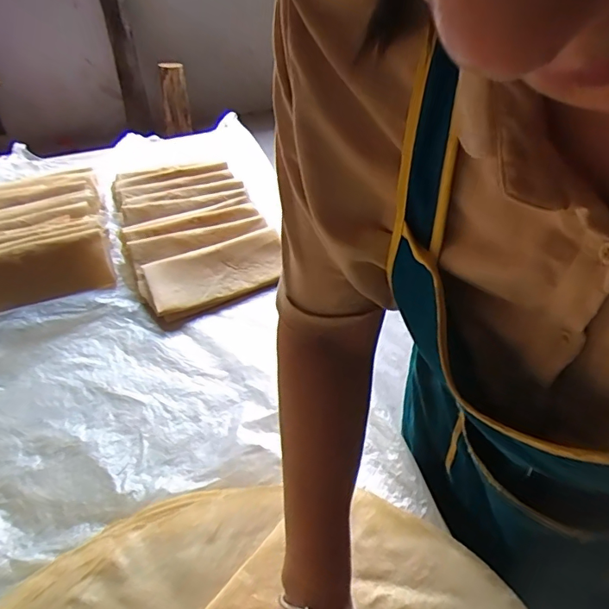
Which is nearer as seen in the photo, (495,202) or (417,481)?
(495,202)

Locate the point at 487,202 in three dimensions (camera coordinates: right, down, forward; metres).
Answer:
(0.085, -0.047, 0.226)

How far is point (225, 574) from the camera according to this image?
0.498 meters

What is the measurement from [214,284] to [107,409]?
0.276 metres

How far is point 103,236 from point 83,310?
0.528ft

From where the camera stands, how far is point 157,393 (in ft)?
2.330

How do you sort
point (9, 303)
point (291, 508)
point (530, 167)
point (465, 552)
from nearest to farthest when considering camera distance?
point (530, 167) < point (291, 508) < point (465, 552) < point (9, 303)

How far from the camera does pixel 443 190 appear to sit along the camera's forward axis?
0.237 m

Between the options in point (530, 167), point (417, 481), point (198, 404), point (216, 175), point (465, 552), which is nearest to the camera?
point (530, 167)

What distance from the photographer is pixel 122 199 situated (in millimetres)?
1039

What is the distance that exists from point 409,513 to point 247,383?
287 mm

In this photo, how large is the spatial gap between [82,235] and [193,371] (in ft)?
1.204

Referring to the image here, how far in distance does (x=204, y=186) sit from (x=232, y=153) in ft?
0.928

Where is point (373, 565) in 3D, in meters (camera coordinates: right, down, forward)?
(0.070, 0.265, 0.494)

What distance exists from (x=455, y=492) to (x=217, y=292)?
0.495 m

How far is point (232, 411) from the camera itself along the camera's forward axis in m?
0.677

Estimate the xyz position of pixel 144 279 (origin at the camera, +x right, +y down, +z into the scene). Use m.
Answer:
(-0.282, -0.043, 0.857)

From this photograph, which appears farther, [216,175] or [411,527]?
[216,175]

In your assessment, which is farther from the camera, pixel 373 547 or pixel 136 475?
pixel 136 475

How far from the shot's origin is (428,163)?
0.241 meters

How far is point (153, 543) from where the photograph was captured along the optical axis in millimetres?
515

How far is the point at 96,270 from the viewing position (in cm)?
96.5

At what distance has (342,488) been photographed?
412 millimetres
